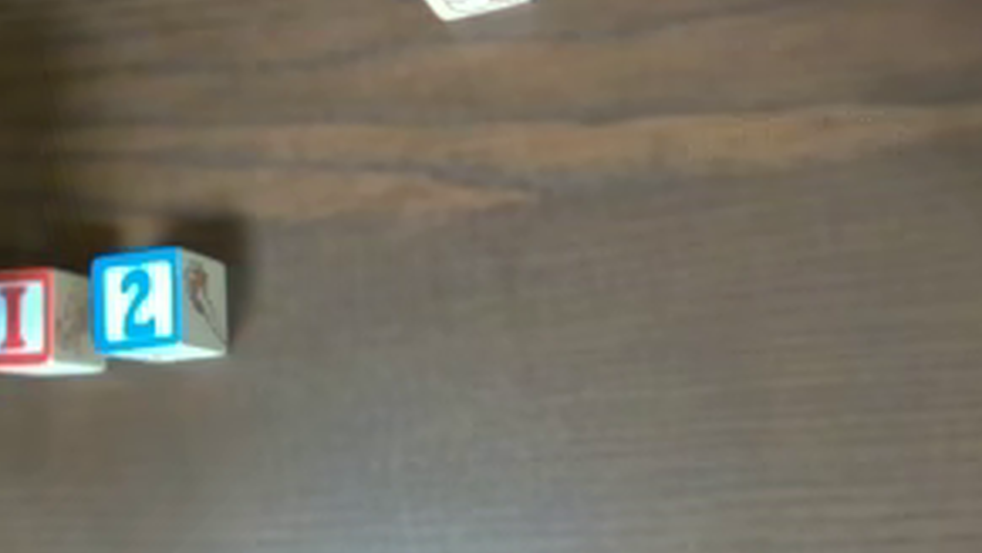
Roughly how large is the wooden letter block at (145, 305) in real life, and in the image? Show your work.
Real span ~ 3.9 cm
Edge pixels: (96, 305), (227, 305)
Span in pixels = 227 - 96 = 131 px
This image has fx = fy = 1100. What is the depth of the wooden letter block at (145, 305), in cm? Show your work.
Distance = focal length * real span / span in pixels = 1100 * 3.9 / 131 = 32.7 cm
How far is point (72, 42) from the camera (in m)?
0.369
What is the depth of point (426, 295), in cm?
33.2
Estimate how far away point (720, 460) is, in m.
0.306
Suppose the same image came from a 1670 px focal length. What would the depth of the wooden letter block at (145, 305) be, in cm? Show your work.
Distance = focal length * real span / span in pixels = 1670 * 3.9 / 131 = 49.7 cm
